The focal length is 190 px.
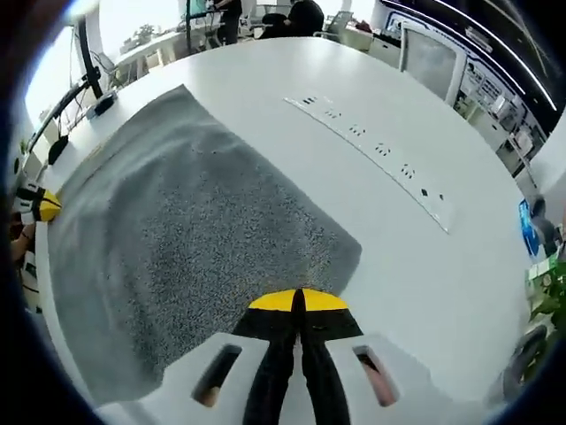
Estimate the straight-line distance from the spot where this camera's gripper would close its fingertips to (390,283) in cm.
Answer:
6.9

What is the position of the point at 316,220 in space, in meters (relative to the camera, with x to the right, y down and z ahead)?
(0.017, 0.009, 0.137)

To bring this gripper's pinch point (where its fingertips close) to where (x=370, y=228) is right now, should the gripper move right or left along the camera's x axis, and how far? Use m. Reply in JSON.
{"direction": "right", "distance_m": 0.055}

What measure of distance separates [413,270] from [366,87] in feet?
1.17

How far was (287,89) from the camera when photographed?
0.26 m

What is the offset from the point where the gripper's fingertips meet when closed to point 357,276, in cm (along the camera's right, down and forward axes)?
(3.8, -0.3, 0.3)

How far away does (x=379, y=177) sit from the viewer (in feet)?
0.60

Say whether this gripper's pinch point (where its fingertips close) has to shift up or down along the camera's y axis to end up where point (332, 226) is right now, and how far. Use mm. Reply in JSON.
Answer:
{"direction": "up", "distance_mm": 42}

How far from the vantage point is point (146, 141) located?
0.546 ft

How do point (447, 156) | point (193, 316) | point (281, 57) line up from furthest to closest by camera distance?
point (281, 57)
point (447, 156)
point (193, 316)

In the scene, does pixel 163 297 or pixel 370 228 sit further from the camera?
pixel 370 228

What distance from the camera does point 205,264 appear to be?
0.12m

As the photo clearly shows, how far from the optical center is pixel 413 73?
2.114 ft

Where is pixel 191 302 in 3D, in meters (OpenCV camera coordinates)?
(-0.068, 0.064, 0.101)

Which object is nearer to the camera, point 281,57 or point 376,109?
point 376,109

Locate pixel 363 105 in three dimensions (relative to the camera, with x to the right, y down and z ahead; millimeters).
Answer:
(117, -167, 260)

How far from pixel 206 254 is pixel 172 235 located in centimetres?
3.4

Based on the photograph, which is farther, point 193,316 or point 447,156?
point 447,156

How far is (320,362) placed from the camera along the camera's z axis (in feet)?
0.17

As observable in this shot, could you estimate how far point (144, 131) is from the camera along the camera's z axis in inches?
6.93

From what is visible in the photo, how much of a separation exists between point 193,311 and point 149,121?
0.25m

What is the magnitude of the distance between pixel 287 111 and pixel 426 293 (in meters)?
0.26

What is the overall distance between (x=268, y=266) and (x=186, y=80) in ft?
1.28

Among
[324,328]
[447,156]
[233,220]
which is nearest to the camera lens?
[324,328]

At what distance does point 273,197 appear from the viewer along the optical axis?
142 mm

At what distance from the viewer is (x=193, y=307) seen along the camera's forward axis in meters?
0.10
